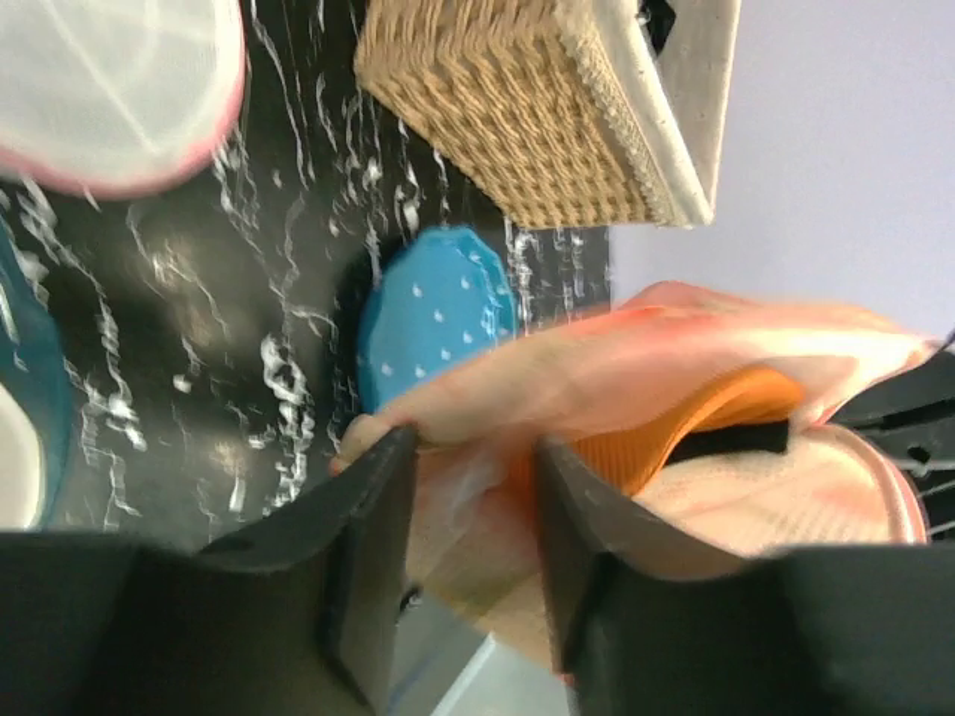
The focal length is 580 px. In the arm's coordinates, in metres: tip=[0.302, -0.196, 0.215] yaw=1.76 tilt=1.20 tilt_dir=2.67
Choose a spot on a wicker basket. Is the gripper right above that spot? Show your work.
Wicker basket: at (548, 97)
Spot straight below the gripper: (472, 438)
Error right in the image ≈ 0.206 m
Error up in the image ≈ 0.177 m
Image right, in the arm's axes = (cos(yaw), sin(yaw)) = (cos(1.76), sin(1.76)) = (-0.188, 0.982)
Image up, in the arm's axes = (-sin(yaw), cos(yaw)) = (-0.982, -0.188)
Move = error right * image right + error up * image up = 0.206 * (-0.188, 0.982) + 0.177 * (-0.982, -0.188) = (-0.213, 0.169) m
Goal = tip + move = (0.302, -0.196) + (-0.213, 0.169) = (0.089, -0.027) m
Distance to move = sqrt((-0.213)^2 + 0.169^2) = 0.272 m
Lined up (within 0.02 m)? 0.272 >= 0.02, so no
